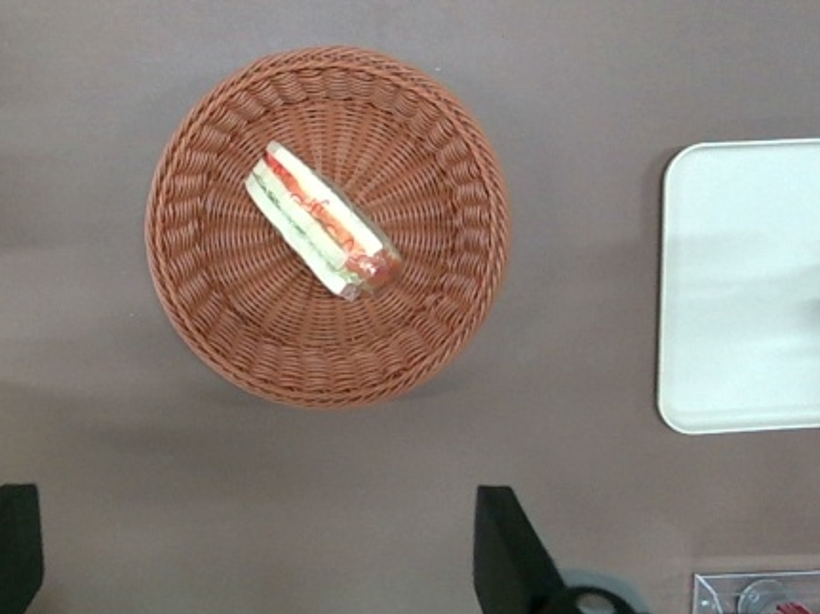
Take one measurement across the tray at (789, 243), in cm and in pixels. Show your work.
Real size ~ 25.4 cm
Endpoints: (789, 141), (789, 428)
Size in pixels = 428 - 141 = 287 px
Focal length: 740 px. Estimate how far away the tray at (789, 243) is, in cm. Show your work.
Distance from the camera = focal length * real size / size in pixels = 740 * 25.4 / 287 = 65.5 cm
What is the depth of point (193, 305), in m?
0.583
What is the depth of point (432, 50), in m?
0.605
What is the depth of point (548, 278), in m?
0.635
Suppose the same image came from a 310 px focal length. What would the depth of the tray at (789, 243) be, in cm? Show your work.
Distance from the camera = focal length * real size / size in pixels = 310 * 25.4 / 287 = 27.4 cm
